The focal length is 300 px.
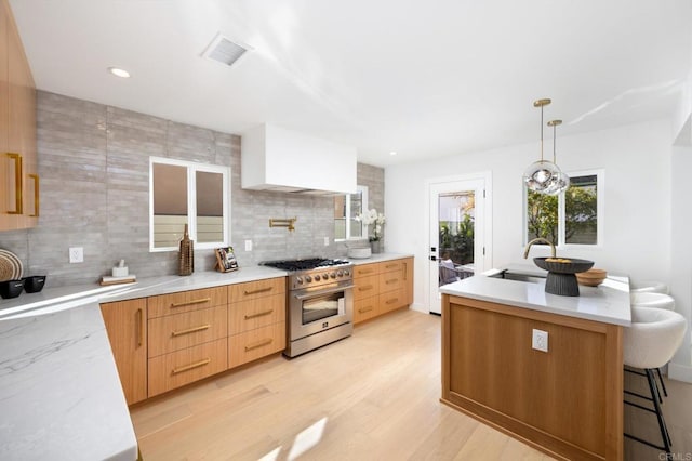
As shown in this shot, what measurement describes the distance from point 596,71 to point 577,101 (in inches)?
19.7

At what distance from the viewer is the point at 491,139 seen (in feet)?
11.3

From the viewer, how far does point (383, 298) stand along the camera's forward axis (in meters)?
4.15

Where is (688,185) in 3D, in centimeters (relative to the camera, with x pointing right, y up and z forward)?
(302, 40, 262)

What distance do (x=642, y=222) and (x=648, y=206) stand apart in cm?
16

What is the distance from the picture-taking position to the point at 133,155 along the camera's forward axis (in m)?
2.59

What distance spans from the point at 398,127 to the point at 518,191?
1.81 metres

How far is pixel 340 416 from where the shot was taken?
83.6 inches

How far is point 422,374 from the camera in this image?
269 centimetres

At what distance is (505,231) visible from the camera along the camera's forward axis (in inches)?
148

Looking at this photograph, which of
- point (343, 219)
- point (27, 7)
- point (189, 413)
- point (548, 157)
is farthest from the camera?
point (343, 219)

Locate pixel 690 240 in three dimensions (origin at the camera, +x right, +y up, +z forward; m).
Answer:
(3.02, -0.09, 2.60)

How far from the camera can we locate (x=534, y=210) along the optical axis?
11.9 feet

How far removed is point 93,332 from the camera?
4.31 ft

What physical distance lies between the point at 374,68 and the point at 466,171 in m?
2.66

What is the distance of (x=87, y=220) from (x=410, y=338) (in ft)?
11.0

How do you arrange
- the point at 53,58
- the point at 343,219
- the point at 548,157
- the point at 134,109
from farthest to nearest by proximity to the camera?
the point at 343,219, the point at 548,157, the point at 134,109, the point at 53,58

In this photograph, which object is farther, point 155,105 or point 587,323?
point 155,105

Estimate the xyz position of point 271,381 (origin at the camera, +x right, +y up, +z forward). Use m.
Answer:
(-0.64, -1.30, 2.56)

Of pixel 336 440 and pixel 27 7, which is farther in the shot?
pixel 336 440

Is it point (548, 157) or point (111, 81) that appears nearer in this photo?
point (111, 81)

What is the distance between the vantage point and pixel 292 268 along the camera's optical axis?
9.95 feet

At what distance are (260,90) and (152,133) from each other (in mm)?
1223
